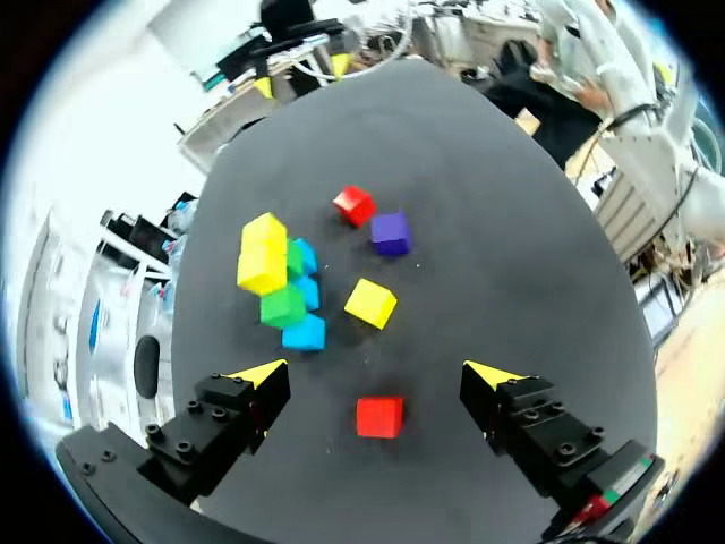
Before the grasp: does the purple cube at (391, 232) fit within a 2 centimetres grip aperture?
no
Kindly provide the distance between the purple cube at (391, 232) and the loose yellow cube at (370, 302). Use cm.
6.7
